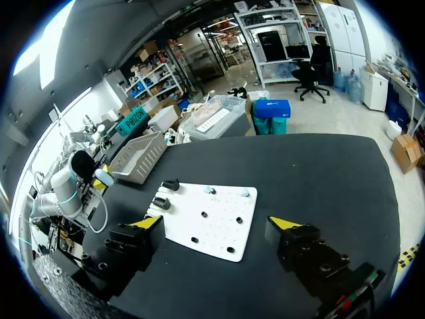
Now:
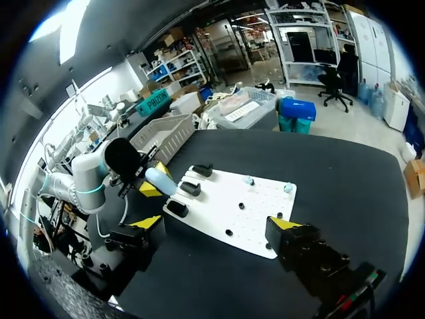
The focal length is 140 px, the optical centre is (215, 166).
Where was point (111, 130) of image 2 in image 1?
[96, 152]
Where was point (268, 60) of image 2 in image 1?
[243, 63]
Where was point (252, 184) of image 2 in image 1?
[214, 193]
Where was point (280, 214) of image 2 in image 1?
[239, 218]
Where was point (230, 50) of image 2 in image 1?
[204, 58]
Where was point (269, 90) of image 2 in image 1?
[241, 94]
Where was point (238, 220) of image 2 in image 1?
[202, 228]
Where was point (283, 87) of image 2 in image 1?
[258, 88]
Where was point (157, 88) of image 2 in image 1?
[136, 105]
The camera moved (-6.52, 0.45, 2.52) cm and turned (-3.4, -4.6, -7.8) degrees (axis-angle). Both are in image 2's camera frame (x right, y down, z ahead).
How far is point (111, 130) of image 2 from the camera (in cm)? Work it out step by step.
In image 1: (96, 152)
Lens distortion: too large to triangulate
Depth by eye: about 232.7 cm
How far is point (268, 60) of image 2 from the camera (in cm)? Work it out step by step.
In image 1: (243, 63)
Lens distortion: too large to triangulate
Depth by eye: about 360.9 cm
